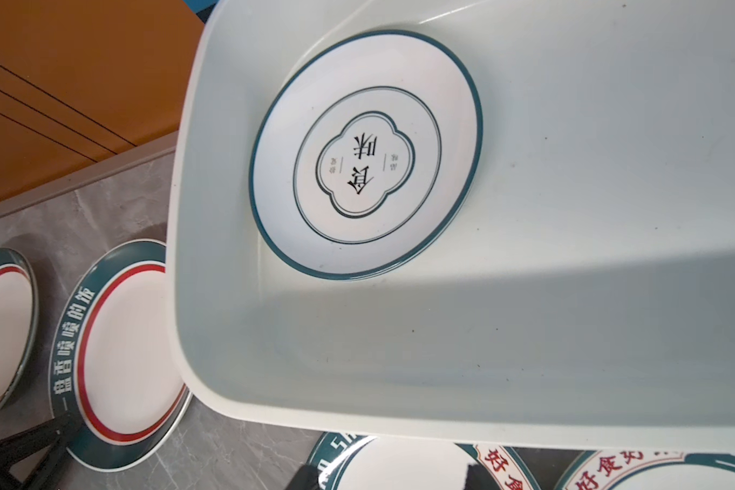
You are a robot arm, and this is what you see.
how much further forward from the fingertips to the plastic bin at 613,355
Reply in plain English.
The along-axis distance from the fingertips to the plastic bin at 613,355 works out to 11.6 centimeters.

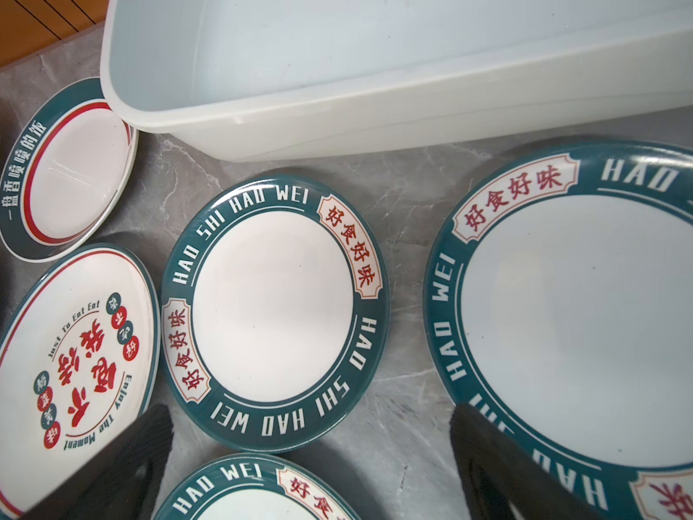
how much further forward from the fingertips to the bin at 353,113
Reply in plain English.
The along-axis distance from the fingertips to the bin at 353,113 works out to 11.0 centimeters.

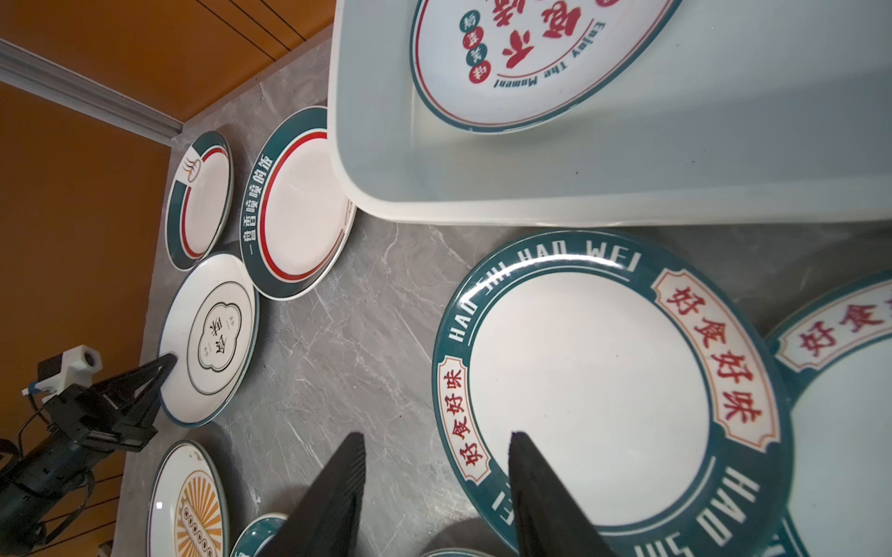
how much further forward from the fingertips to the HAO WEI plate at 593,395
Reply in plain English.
The along-axis distance from the fingertips to the HAO WEI plate at 593,395 works out to 7.2 centimeters.

